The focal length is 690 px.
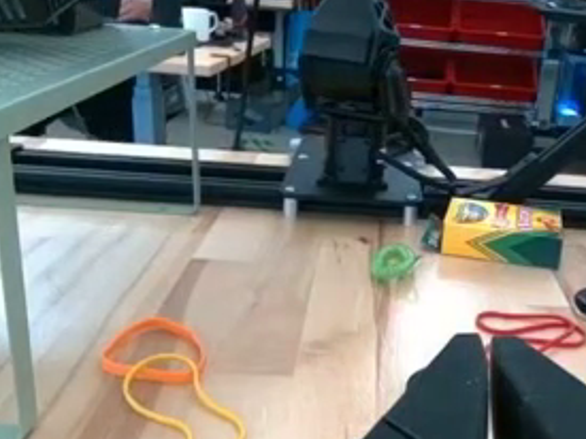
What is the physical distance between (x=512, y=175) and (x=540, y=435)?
0.572 metres

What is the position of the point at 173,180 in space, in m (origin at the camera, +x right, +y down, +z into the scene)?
(-0.102, -0.034, 0.649)

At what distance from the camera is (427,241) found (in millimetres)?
567

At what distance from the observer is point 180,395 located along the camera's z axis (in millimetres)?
372

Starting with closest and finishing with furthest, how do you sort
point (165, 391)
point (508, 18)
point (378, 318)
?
point (165, 391)
point (378, 318)
point (508, 18)

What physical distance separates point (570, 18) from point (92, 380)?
362.7 cm

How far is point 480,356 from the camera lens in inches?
3.59

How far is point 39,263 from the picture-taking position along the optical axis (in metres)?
0.529

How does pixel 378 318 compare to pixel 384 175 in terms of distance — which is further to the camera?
pixel 384 175

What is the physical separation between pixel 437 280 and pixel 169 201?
10.49 inches

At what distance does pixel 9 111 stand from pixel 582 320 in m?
0.359

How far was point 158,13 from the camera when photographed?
1.935 meters

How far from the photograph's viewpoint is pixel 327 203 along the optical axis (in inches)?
24.72

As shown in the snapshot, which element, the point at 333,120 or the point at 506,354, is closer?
the point at 506,354

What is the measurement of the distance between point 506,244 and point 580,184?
0.215 m

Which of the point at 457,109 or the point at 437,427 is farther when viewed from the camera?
the point at 457,109

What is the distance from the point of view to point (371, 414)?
35.3 centimetres

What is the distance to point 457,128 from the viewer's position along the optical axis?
3951 mm

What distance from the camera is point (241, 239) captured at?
0.573 metres

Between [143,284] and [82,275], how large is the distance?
0.150 feet

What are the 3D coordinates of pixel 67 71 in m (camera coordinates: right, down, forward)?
(-0.110, -0.074, 0.378)

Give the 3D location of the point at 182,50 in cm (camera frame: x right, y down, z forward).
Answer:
(-7.6, -12.2, 52.8)

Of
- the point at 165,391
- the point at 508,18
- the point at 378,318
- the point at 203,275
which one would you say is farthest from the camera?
the point at 508,18
